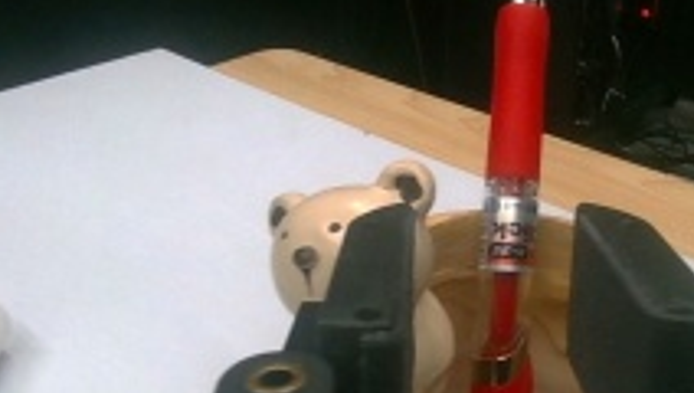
Prompt: Roughly how far is the point at (73, 27) from the red pen at (515, 73) in the actual scene in m? Leave out the unit.
Response: 1.133

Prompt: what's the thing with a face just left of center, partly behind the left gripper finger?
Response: a tan bear figurine

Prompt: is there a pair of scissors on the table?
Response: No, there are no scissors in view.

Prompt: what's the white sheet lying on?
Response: The white sheet is on a light wooden tabletop.

Prompt: Guess how far the point at (489, 234) is from the lens. [m] Leave out the unit.
Response: 0.137

